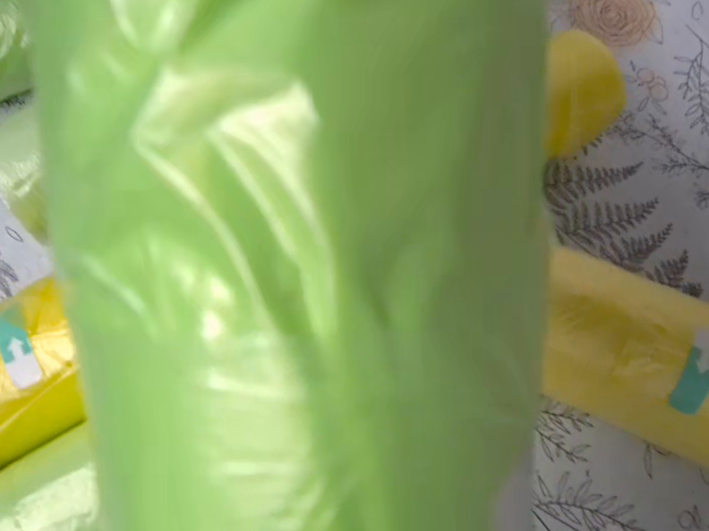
(1) What is the distance between the camera and point 281,161? Answer in a sentence.
Solution: From where the picture was taken, point 281,161 is about 0.047 metres away.
(2) How far does the camera sit from point 617,84? Answer in a sentence.
Solution: The depth at point 617,84 is 0.254 metres.
(3) Depth of point 706,295 from the viewer? Answer in a sentence.
Solution: The depth of point 706,295 is 0.265 metres.
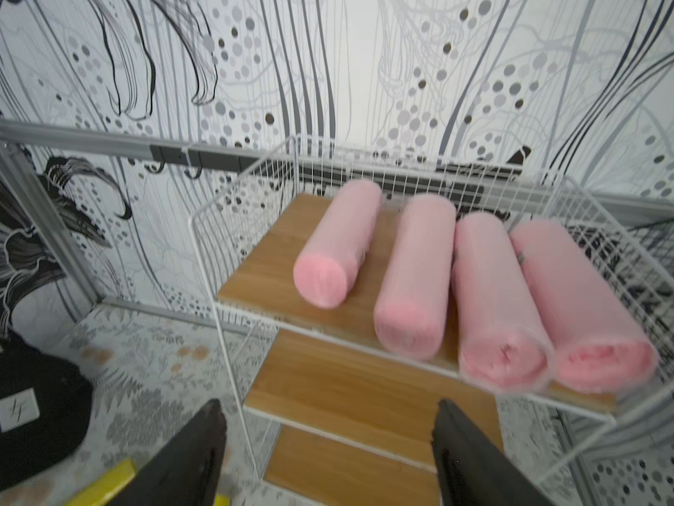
(4) What is the distance between the camera and point 26,72? Answer in a sentence.
Solution: From where the picture was taken, point 26,72 is about 0.458 metres away.
(5) How far does the camera sit from point 343,222? Answer in a sentence.
Solution: The depth at point 343,222 is 0.237 metres.
(6) Depth of point 406,32 from the viewer? Answer in a sentence.
Solution: The depth of point 406,32 is 0.346 metres.
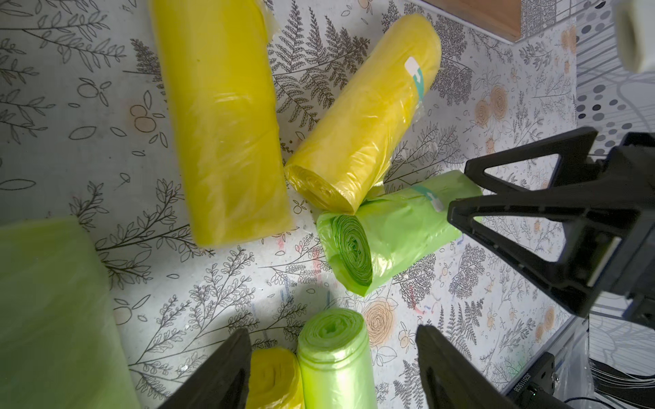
(7) What is the distance between the camera and point 431,77? Answer in a sentence.
Solution: From where the picture was taken, point 431,77 is about 0.162 metres away.
(8) How far does the camera sit from point 313,19? Answer in a sentence.
Solution: The depth at point 313,19 is 0.164 metres.
(9) Depth of point 491,75 from the viewer? Answer in a sentence.
Solution: The depth of point 491,75 is 0.280 metres.
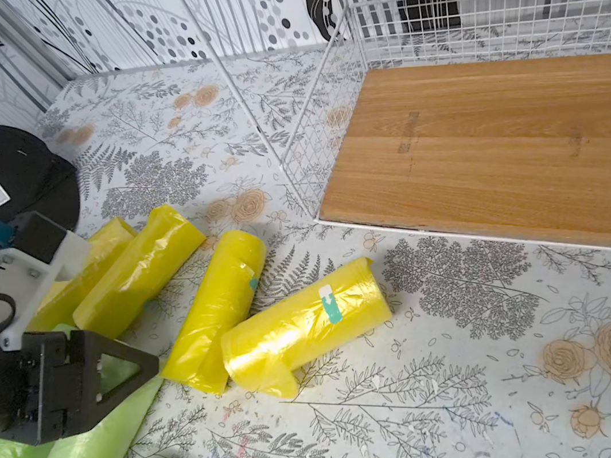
(10) What is the distance between the camera and point 294,54? Answer in a sentence.
Solution: From where the picture was taken, point 294,54 is about 0.558 metres away.
(11) How far does the camera sit from point 415,211? Answer in a sentence.
Solution: The depth at point 415,211 is 0.341 metres.
(12) Depth of point 525,386 from the viewer? Answer in a sentence.
Solution: The depth of point 525,386 is 0.244 metres.
